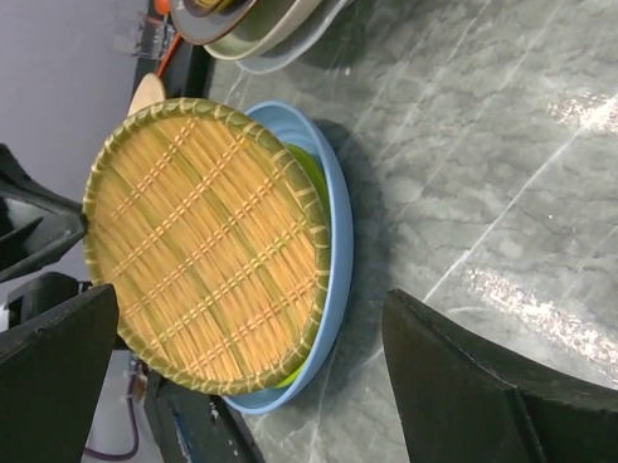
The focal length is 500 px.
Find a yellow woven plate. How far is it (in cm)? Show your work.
Location: (208, 238)
Opposite edges: (207, 101), (207, 391)
Apparent size = 391 - 101 = 290 px
Physical size ≈ 17.5 cm
Distance = focal length · physical size / apparent size = 500 · 17.5 / 290 = 30.2 cm
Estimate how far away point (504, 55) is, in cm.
19.8
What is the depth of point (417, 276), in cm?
22.9
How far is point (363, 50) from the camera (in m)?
0.280
